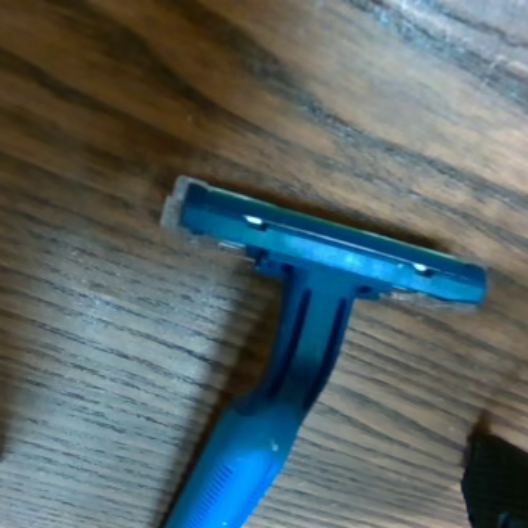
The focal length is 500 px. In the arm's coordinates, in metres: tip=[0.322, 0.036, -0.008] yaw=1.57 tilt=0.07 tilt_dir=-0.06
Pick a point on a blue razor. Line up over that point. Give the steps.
Blue razor: pixel (323, 291)
Spot straight below the gripper: (220, 446)
Offset right in the picture ≈ 0.013 m
Offset up in the picture ≈ 0.043 m
Picture right, in the arm's axes = (cos(yaw), sin(yaw)) = (cos(1.57), sin(1.57)) = (0.001, 1.000)
Picture up, in the arm's axes = (-sin(yaw), cos(yaw)) = (-1.000, 0.001)
Move = offset right × picture right + offset up × picture up = 0.013 × (0.001, 1.000) + 0.043 × (-1.000, 0.001) = (-0.043, 0.013) m
Target = tip + move = (0.322, 0.036) + (-0.043, 0.013) = (0.279, 0.049) m
Length of the move = √((-0.043)² + 0.013²) = 0.045 m
Lined up already (within 0.02 m)? 0.045 ≥ 0.02, so no
